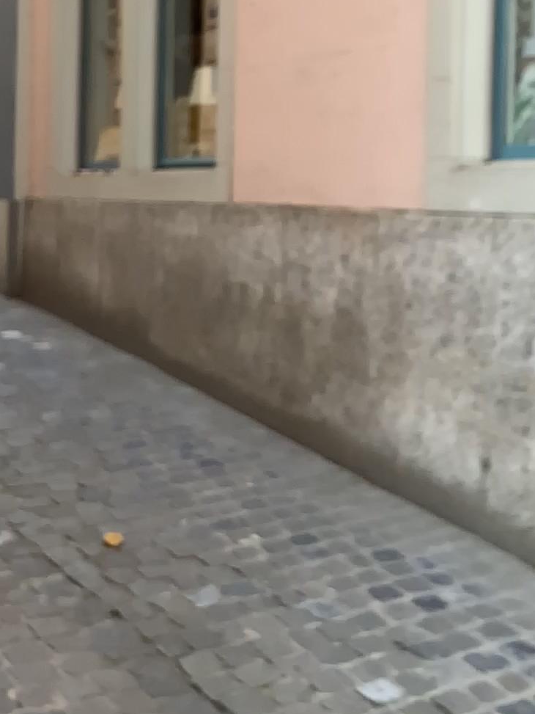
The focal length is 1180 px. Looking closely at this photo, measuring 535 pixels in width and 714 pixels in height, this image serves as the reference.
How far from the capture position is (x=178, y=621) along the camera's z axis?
121 inches

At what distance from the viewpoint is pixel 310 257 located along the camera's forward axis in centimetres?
453

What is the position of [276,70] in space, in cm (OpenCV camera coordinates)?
(4, -116, 474)

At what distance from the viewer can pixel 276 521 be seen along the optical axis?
12.4 ft

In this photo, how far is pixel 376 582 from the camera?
3343 mm

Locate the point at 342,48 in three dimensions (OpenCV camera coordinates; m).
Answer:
(0.28, -1.15, 4.34)

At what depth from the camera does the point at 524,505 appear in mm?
3558

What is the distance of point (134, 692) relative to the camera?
8.92ft

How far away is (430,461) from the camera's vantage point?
12.9ft

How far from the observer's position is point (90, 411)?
4.84m

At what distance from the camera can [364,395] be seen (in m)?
4.26
